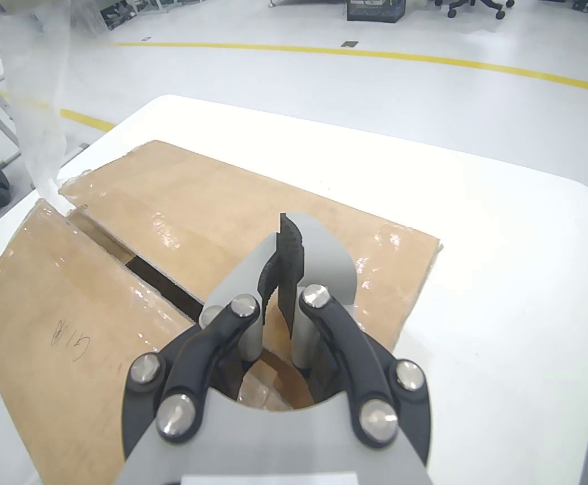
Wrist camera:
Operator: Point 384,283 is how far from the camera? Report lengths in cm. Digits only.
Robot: 15.6
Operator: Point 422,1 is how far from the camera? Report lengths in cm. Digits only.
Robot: 239.5
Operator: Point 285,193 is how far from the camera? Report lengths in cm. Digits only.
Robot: 21.3
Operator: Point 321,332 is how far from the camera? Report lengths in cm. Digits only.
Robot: 8.1
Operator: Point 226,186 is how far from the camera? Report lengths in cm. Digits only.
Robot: 22.9
